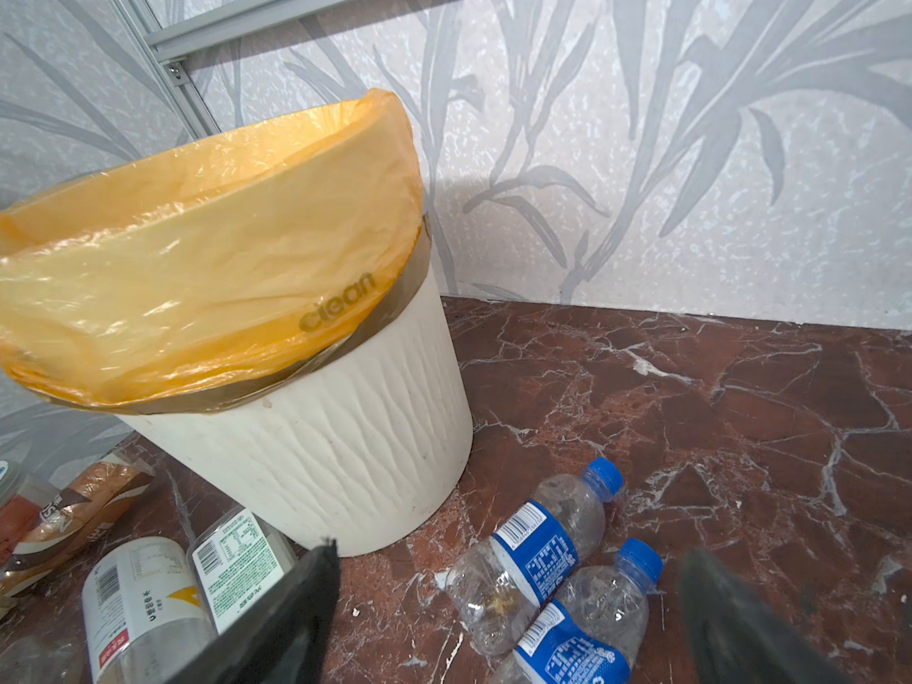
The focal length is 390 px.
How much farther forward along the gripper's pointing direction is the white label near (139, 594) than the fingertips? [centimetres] 12.7 centimetres
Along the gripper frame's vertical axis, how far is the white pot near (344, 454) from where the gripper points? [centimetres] down by 9.6 centimetres
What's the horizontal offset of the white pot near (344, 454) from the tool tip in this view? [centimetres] left by 10.7 centimetres
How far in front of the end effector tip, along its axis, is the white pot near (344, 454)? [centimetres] 14.7 centimetres
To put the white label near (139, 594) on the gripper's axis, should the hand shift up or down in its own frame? down
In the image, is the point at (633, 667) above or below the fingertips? below
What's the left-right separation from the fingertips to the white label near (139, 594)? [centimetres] left by 28.1 centimetres
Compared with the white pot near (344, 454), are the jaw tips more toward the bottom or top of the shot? bottom
